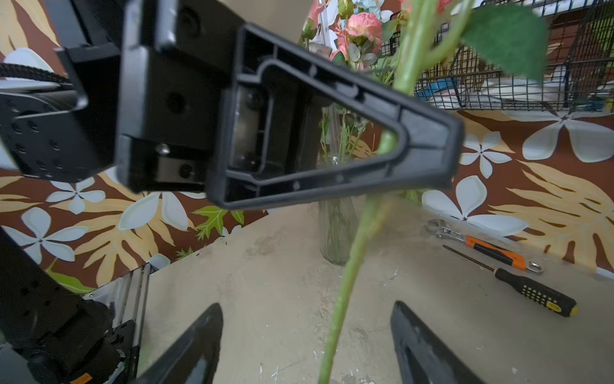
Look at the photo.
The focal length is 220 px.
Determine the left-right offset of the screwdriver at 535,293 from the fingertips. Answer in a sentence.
I need to move sideways to line up with the screwdriver at 535,293, and the move is 35.2 cm to the right.
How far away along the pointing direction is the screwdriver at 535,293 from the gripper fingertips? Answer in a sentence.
Ignoring sideways offset, the screwdriver at 535,293 is ahead of the fingertips along the tool axis by 17.1 cm.
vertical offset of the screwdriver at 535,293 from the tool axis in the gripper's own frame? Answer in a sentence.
In the gripper frame, the vertical correction needed to align with the screwdriver at 535,293 is 19.2 cm down.
